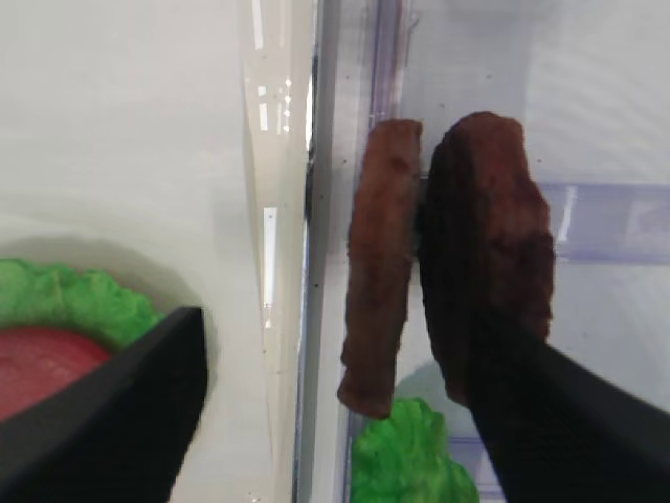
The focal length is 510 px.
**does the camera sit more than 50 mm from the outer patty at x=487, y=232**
yep

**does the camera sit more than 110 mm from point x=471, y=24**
yep

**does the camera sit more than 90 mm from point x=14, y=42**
yep

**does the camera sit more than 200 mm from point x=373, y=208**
nope

